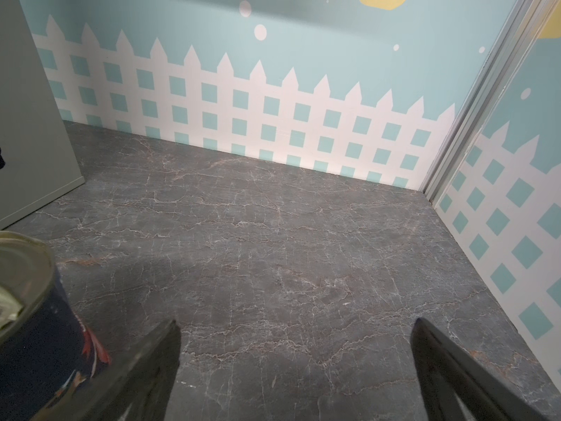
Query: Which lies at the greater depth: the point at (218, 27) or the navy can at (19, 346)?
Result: point at (218, 27)
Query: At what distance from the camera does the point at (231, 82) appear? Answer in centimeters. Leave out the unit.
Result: 43.8
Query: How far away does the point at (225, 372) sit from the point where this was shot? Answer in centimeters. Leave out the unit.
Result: 18.8
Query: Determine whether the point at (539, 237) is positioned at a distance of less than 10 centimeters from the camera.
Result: Nope
